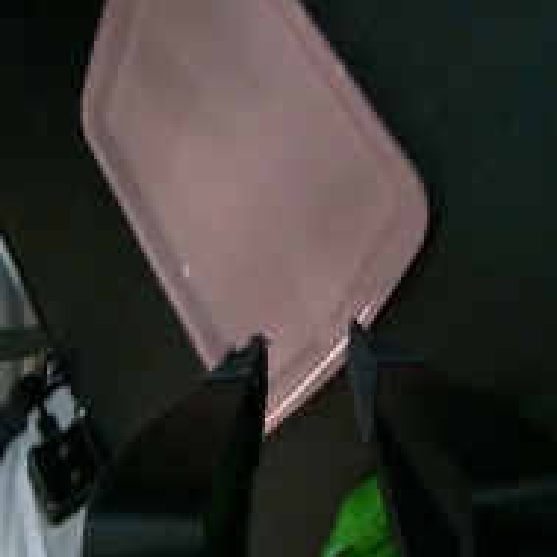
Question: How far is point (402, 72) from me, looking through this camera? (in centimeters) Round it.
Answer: 21 cm

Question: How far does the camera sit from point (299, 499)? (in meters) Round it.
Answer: 0.26 m

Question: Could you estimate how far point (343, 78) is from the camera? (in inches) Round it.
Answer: 9 in

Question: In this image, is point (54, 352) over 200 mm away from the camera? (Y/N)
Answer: Y

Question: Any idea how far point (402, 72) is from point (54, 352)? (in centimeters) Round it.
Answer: 34 cm

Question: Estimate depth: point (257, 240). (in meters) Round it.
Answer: 0.26 m

